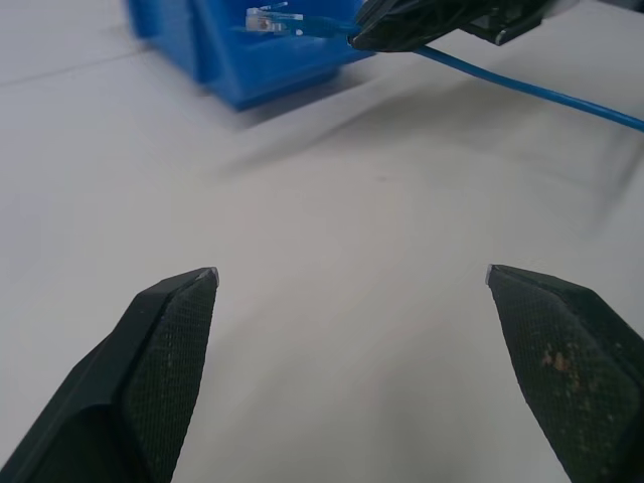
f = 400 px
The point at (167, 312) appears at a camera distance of 72 millimeters.
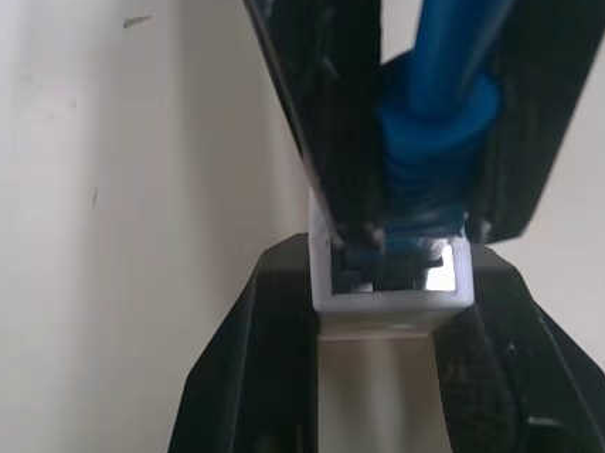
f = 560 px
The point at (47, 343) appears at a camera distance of 106 millimeters.
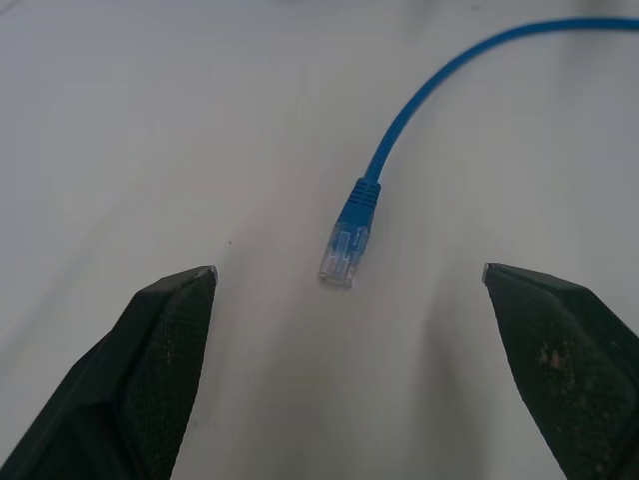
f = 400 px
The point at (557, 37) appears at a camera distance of 181 millimeters.
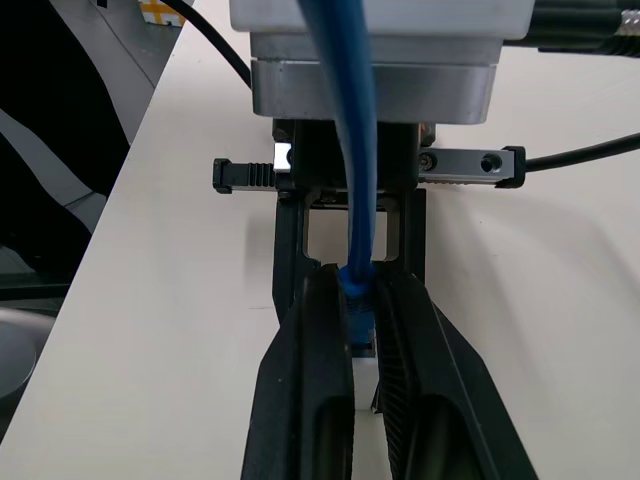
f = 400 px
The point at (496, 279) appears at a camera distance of 187 millimeters.
